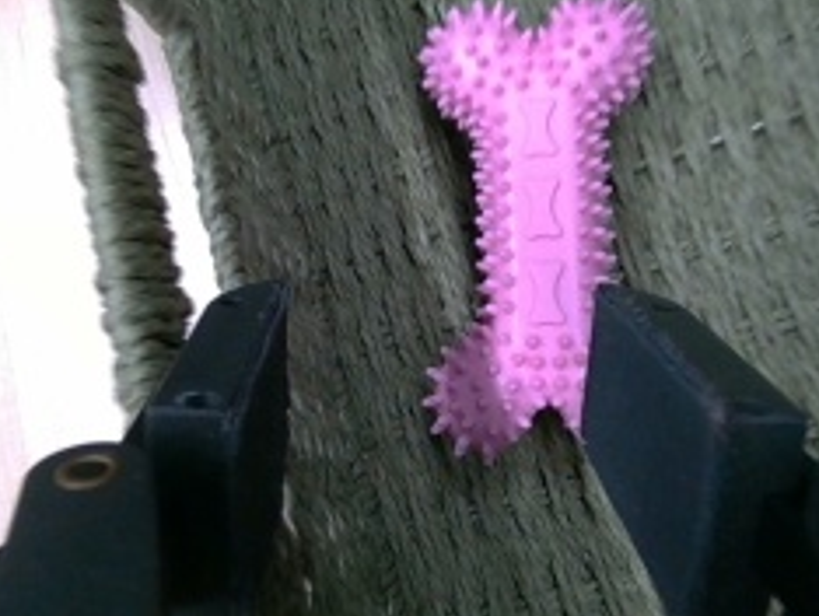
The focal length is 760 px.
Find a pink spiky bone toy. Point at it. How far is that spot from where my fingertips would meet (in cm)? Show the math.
Where the fingertips would meet: pixel (423, 327), depth ≈ 11.2 cm
Pink spiky bone toy: pixel (530, 89), depth ≈ 18.9 cm
Forward = object depth - fingertip depth = 18.9 - 11.2 = 7.7 cm
Right of the fingertips ≈ 3.3 cm
Down from the fingertips ≈ -5.5 cm
Straight-line distance = √(forward² + right² + down²) = √(7.7² + 3.3² + (-5.5)²) = 10.0 cm
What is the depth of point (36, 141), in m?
0.26
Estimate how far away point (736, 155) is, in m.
0.20
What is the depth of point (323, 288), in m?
0.22
